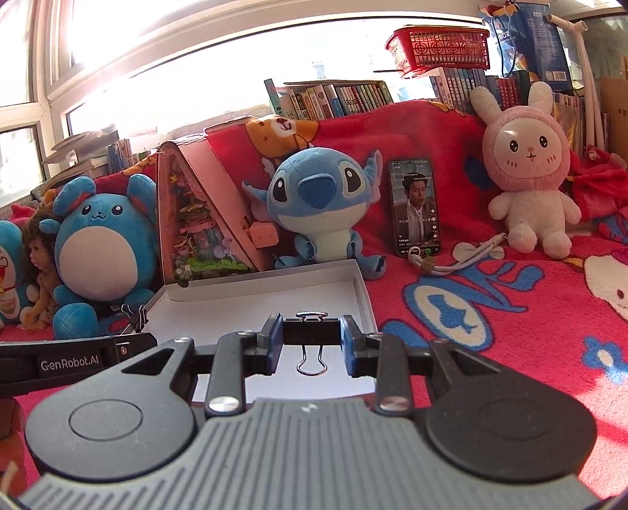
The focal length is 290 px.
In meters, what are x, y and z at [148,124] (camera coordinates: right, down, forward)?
(-0.434, -0.337, 0.651)

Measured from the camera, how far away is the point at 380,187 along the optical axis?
1.567ft

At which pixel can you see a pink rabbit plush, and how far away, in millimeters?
(526, 177), 368 millimeters

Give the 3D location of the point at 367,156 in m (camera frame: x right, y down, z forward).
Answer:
(0.097, -0.156, 0.468)

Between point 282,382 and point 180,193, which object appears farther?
point 180,193

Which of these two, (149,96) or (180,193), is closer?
(180,193)

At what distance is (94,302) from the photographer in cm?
40.5

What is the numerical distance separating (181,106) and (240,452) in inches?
31.47

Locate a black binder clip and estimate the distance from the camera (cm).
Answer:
(311, 330), 13.5 cm

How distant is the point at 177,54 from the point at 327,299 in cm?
70.4

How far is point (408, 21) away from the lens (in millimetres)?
524

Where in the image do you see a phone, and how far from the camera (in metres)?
(418, 208), 0.459 metres

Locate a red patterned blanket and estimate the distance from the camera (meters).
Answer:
(510,314), 0.272 meters

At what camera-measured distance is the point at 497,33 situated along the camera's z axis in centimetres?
42.0

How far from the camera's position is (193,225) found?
0.418 metres

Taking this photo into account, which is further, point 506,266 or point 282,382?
point 506,266

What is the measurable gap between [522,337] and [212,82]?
0.796m

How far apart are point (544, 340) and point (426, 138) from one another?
36.7 centimetres

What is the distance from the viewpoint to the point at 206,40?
0.553m

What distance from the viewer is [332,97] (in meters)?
0.502

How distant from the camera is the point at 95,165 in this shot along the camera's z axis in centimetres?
44.9
